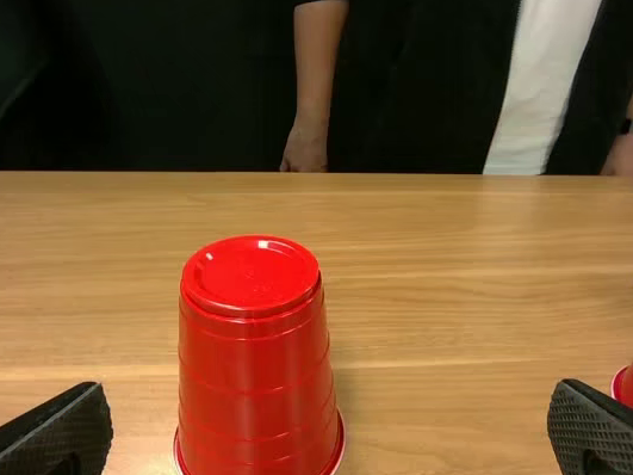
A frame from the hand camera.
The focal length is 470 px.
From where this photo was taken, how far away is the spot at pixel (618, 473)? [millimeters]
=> Roughly 61mm
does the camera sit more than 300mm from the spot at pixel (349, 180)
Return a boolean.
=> True
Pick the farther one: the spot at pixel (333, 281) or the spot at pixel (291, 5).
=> The spot at pixel (291, 5)
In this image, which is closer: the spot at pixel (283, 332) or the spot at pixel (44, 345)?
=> The spot at pixel (283, 332)
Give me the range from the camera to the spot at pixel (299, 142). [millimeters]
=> Roughly 658mm
